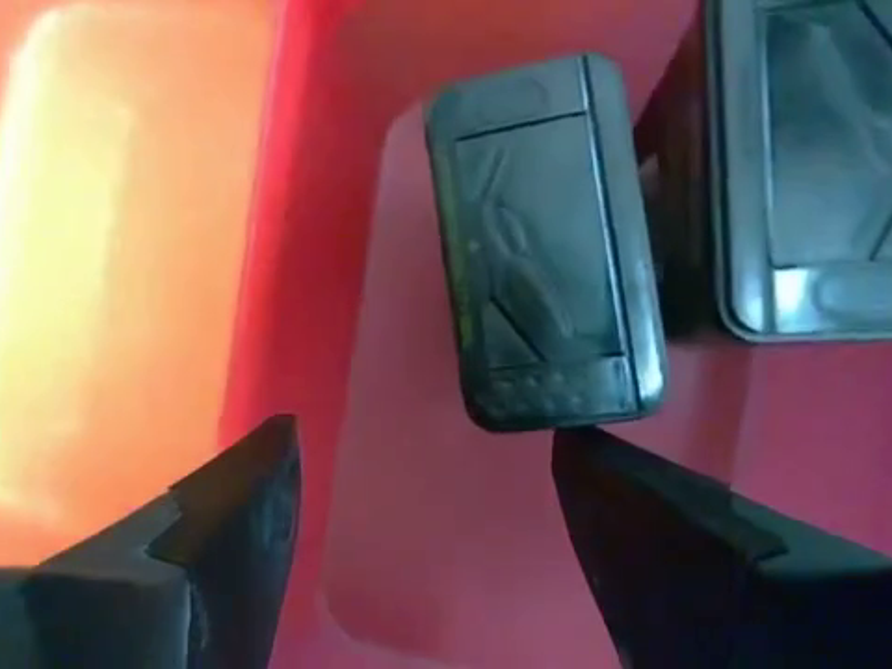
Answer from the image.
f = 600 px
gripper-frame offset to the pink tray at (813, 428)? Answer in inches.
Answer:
right: 4.1, down: 0.9, forward: 1.7
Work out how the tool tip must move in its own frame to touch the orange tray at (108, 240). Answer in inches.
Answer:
left: 4.0, up: 0.6, forward: 4.3
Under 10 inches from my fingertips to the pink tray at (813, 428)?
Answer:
yes
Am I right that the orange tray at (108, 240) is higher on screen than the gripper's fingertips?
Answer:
yes
